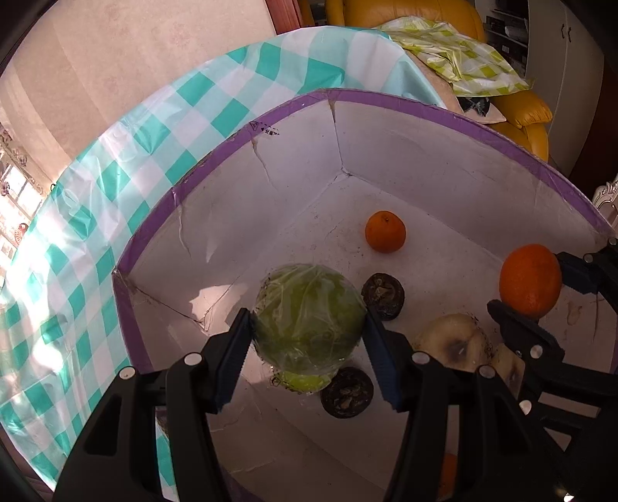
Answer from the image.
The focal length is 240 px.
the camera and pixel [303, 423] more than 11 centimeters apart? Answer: Yes.
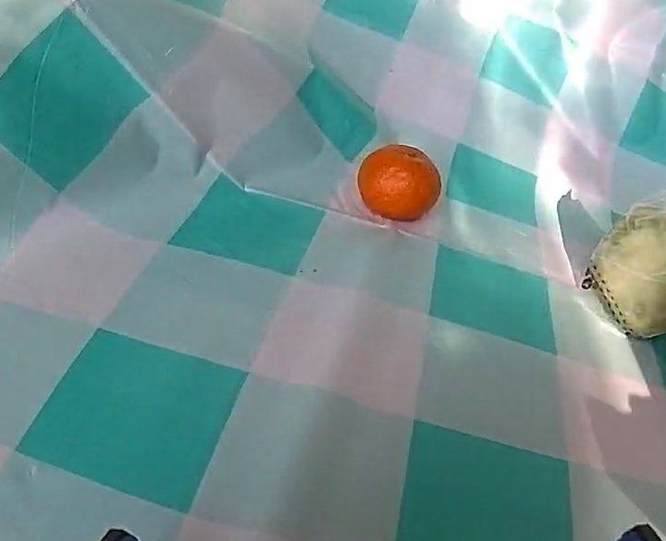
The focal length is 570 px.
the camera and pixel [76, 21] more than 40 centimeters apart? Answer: No.
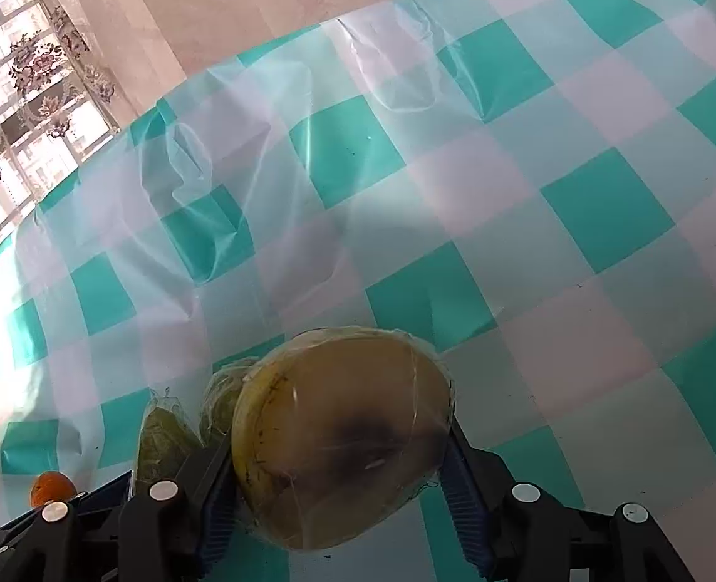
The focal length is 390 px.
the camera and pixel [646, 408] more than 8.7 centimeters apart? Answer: Yes.
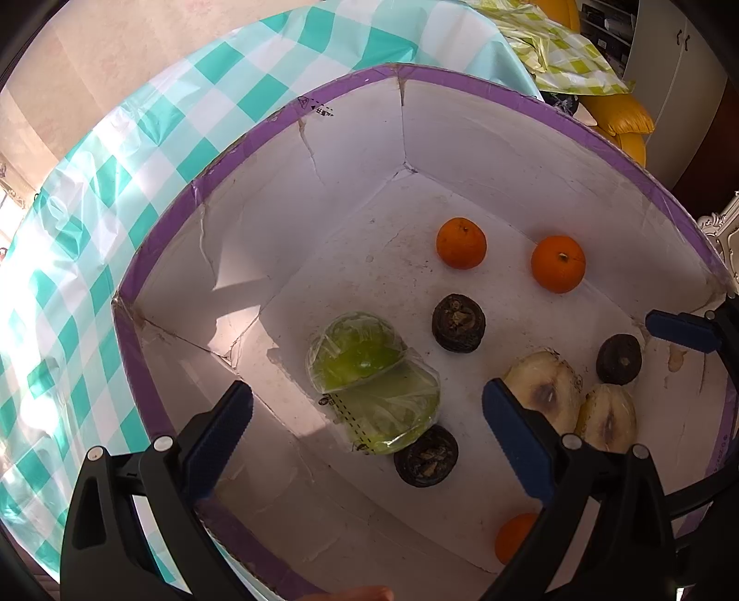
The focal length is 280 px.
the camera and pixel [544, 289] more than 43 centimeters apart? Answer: No.
